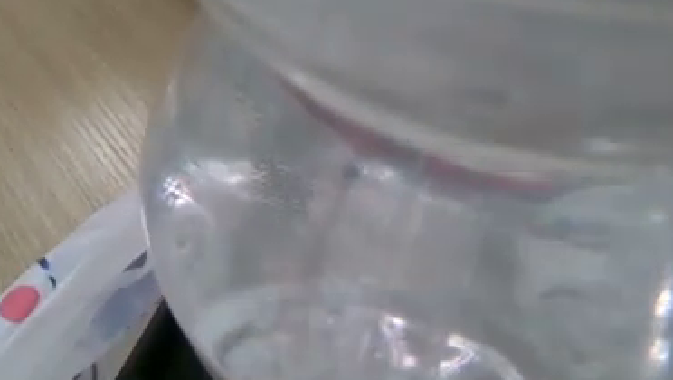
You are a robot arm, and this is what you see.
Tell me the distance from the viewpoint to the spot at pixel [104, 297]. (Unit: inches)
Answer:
7.3 inches
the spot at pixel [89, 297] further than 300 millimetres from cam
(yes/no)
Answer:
no
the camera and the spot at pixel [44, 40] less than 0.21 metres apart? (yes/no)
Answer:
no
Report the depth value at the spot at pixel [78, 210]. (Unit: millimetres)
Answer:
310 millimetres
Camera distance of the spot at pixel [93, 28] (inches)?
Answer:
15.6 inches
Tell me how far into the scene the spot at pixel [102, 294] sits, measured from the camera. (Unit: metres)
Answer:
0.185 metres
